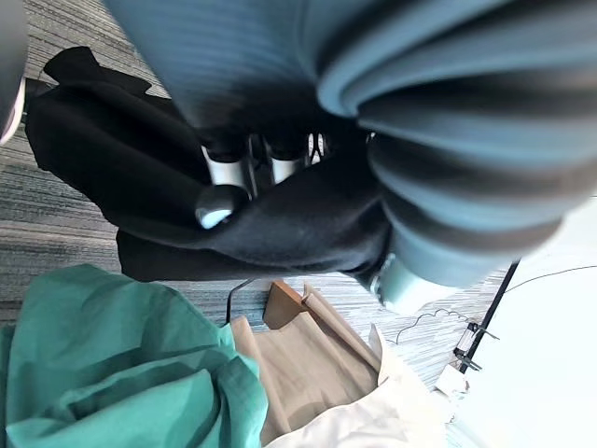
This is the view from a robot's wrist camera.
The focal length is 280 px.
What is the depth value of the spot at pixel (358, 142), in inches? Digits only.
4.0
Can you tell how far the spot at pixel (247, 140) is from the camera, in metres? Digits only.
0.110
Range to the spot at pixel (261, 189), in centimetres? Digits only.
13.7
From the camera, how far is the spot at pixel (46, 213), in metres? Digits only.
0.728
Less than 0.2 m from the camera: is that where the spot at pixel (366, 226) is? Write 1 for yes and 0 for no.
1
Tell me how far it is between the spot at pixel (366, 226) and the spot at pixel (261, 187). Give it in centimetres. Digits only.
6.2
